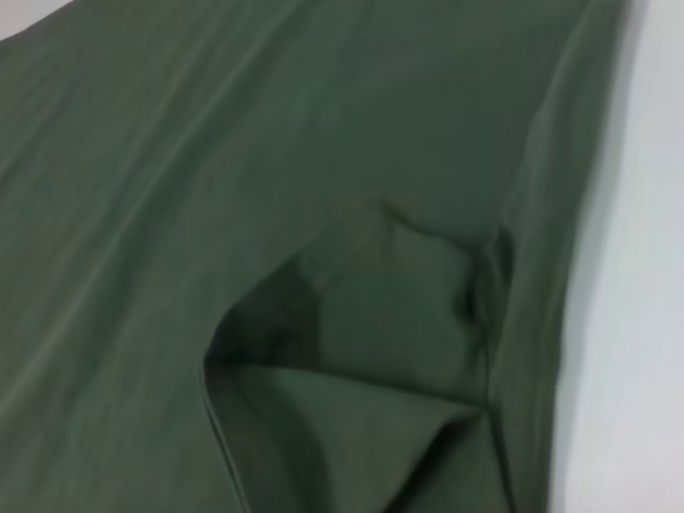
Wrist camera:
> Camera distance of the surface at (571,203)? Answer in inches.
10.2
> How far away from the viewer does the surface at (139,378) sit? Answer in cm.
32.2
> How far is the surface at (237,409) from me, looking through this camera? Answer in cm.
28.0
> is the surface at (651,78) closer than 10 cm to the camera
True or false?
False
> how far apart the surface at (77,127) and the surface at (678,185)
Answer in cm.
39.3
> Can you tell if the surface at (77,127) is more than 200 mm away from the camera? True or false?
True
